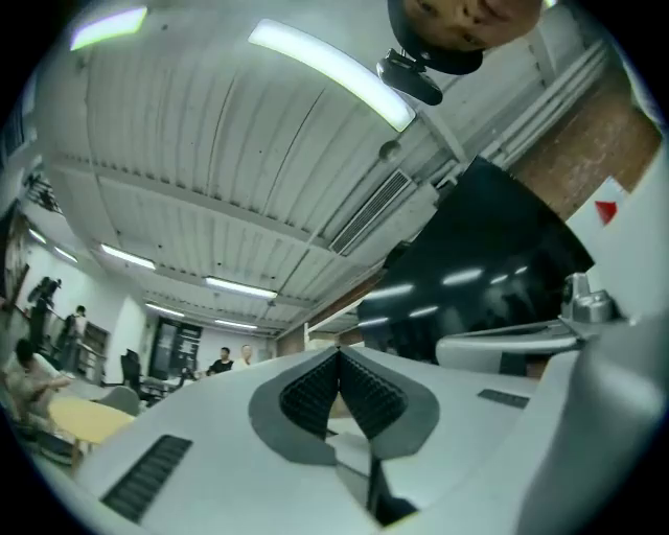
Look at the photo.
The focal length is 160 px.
The camera is separated from the spot at pixel x=233, y=353 by 14 ft.
The camera's distance to the spot at pixel x=272, y=130 comes out to 4 ft.
The Euclidean distance from the spot at pixel x=332, y=286 to the spot at pixel x=287, y=255 measures 4 ft.
The spot at pixel x=233, y=353 and the spot at pixel x=338, y=274 are 15 ft apart.
As far as I can tell, the spot at pixel x=258, y=237 is 7 ft from the camera.
The distance of the spot at pixel x=258, y=237 from the spot at pixel x=272, y=130 is about 5 ft.
In the comparison between the spot at pixel x=287, y=255 and the spot at pixel x=268, y=221, the closer to the camera is the spot at pixel x=268, y=221.
Looking through the camera, the spot at pixel x=338, y=274 is about 10 ft away.
